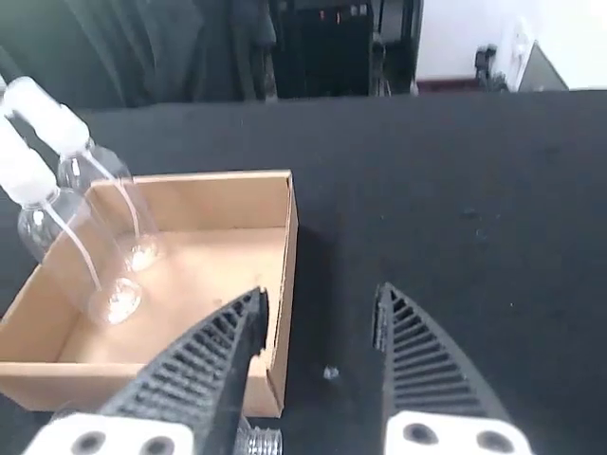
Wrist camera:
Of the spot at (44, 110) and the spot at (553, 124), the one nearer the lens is the spot at (44, 110).
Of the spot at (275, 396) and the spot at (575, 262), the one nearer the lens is the spot at (275, 396).
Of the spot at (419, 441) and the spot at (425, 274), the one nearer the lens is the spot at (419, 441).
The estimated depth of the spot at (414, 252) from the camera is 28.5 cm.
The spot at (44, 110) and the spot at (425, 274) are 23.8 cm apart.
